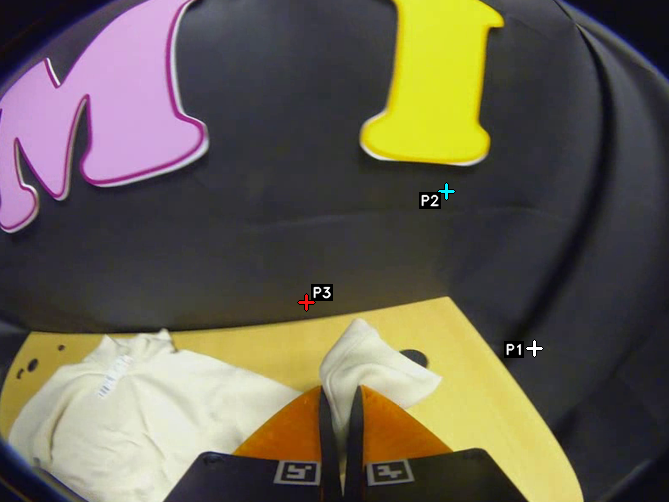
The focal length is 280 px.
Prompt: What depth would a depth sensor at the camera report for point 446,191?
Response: It's about 30.4 cm away.

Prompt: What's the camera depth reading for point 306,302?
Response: Close to 39.7 cm.

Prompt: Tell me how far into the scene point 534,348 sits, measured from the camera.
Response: It's 42.1 cm away.

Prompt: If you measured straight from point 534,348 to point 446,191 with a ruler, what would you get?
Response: The distance is about 43.5 cm.

